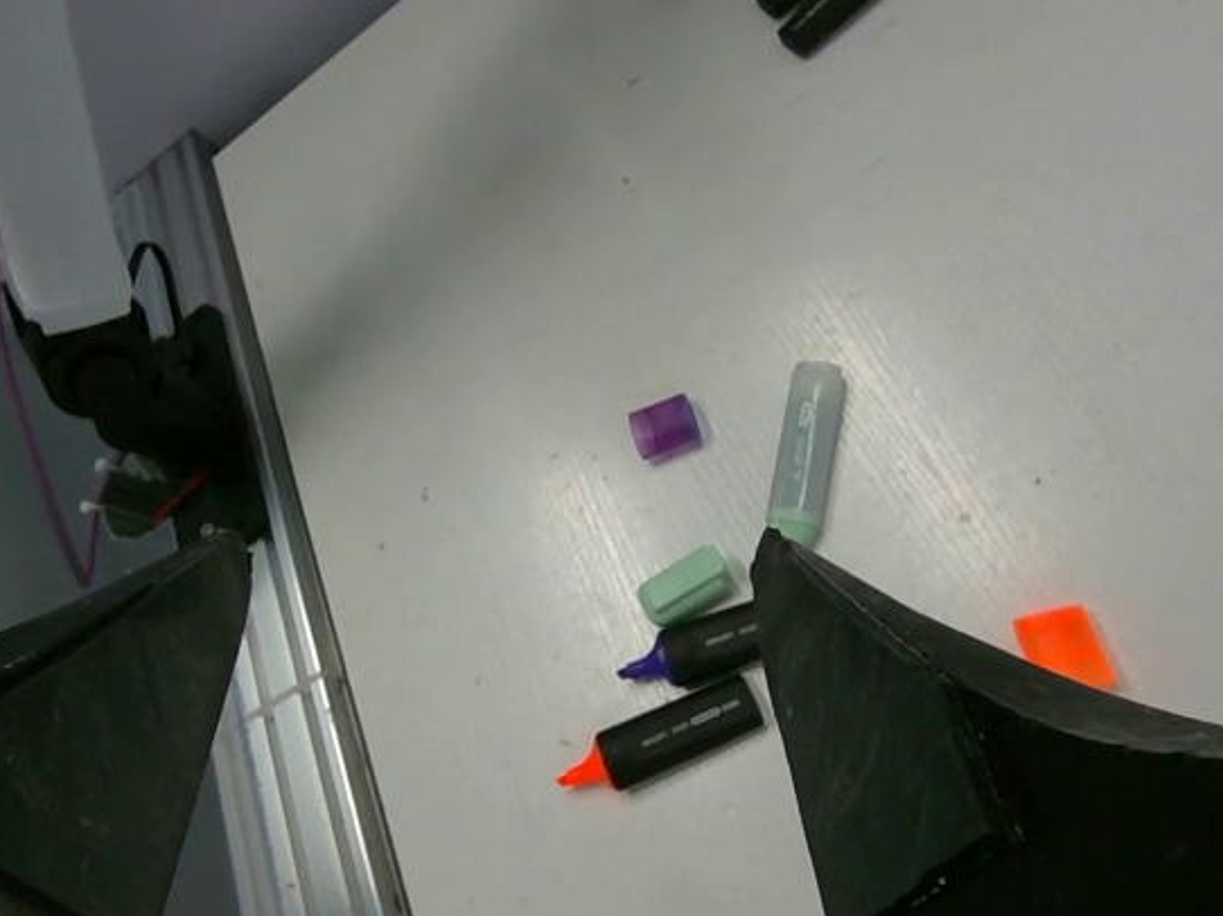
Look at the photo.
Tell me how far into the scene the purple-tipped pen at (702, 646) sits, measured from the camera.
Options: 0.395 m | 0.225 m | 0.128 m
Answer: 0.395 m
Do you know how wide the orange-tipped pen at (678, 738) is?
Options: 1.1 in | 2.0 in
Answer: 1.1 in
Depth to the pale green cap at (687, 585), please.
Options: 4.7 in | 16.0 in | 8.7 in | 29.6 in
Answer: 16.0 in
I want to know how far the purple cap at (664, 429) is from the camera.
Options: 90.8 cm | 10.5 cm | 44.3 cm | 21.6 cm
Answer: 44.3 cm
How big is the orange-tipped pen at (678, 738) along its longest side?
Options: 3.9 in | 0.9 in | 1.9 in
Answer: 3.9 in
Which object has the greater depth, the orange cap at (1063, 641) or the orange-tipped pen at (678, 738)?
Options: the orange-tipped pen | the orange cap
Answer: the orange-tipped pen
